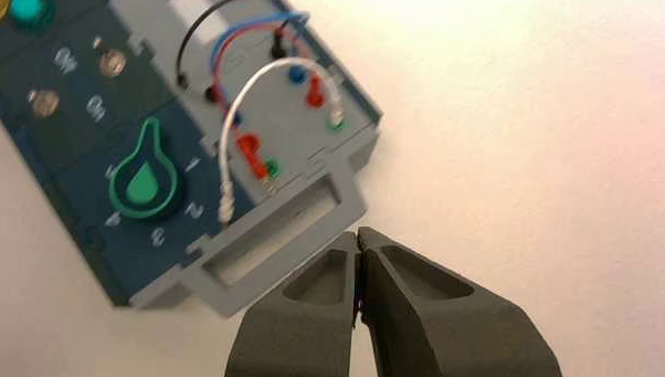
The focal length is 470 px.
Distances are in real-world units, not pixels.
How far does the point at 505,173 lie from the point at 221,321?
27.2 cm

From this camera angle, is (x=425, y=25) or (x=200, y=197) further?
(x=425, y=25)

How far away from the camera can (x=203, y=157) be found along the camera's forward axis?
0.32 m

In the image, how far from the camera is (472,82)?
0.44m

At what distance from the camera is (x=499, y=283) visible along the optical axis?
1.293 feet

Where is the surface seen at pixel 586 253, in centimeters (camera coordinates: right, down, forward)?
(21.6, 5.5, 40.4)

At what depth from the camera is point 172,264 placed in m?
0.30

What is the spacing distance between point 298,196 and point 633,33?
383 millimetres

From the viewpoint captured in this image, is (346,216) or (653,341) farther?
(653,341)

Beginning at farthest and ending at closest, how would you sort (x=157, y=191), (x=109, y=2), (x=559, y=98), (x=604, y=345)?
(x=559, y=98)
(x=604, y=345)
(x=109, y=2)
(x=157, y=191)

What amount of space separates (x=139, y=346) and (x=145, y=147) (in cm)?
16.8

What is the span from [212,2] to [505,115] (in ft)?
0.90

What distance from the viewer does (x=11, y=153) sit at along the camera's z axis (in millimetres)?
400

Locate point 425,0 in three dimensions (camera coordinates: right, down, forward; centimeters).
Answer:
(9.2, -18.6, 45.6)

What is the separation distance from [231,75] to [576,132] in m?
0.31

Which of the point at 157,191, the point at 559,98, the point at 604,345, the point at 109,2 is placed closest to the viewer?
the point at 157,191

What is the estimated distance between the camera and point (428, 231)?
0.40 meters

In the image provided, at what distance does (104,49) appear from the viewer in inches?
13.22

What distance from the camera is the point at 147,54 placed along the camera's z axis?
0.34 metres

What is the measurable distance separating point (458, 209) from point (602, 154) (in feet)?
0.48

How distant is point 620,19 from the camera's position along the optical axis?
0.46 meters

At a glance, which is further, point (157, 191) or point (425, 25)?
point (425, 25)

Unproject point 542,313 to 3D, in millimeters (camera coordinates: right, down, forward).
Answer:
(172, 102, 391)
